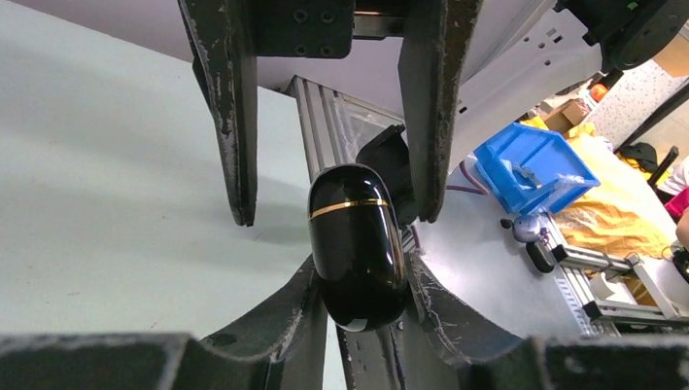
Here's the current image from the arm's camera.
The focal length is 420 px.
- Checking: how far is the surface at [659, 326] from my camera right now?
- 83.1 centimetres
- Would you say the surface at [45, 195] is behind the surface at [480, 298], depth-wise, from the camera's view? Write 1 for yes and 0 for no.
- 0
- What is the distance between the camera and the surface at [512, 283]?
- 64.5 centimetres
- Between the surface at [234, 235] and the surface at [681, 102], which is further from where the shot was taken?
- the surface at [681, 102]
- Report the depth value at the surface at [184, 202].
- 44.6 centimetres
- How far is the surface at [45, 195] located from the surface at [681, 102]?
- 393.7 centimetres
